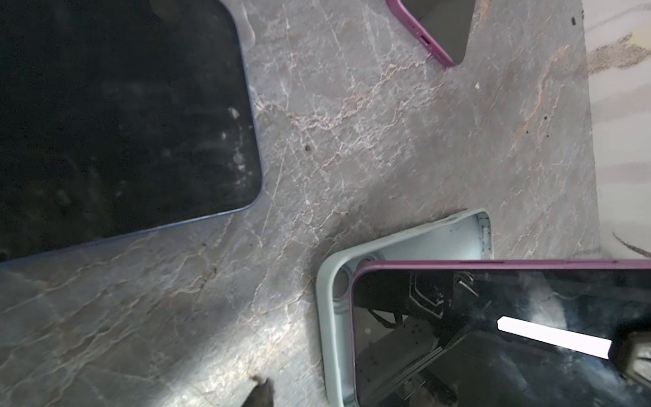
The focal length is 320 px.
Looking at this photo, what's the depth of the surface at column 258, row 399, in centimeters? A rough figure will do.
approximately 8 centimeters

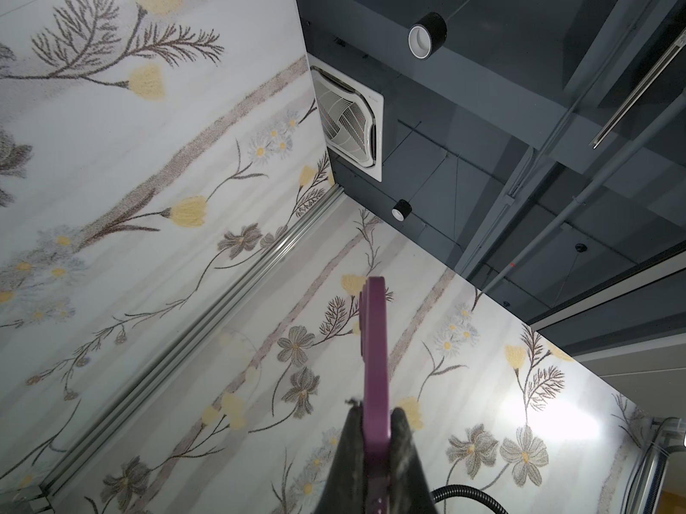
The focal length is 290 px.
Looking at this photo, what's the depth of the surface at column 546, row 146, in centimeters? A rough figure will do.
approximately 173 centimeters

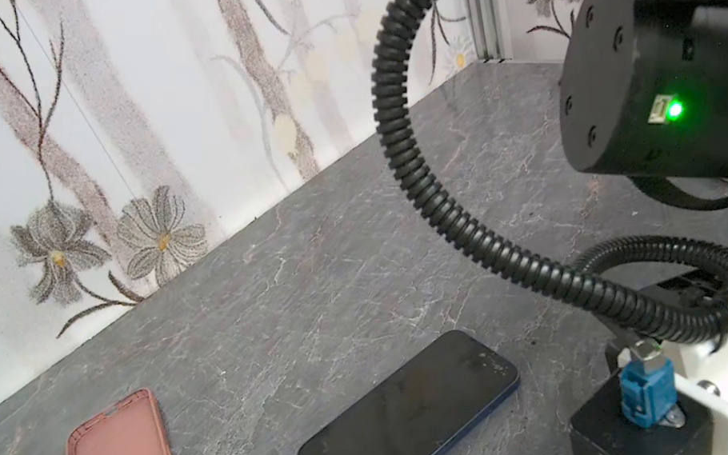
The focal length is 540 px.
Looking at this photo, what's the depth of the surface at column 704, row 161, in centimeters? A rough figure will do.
approximately 16 centimeters

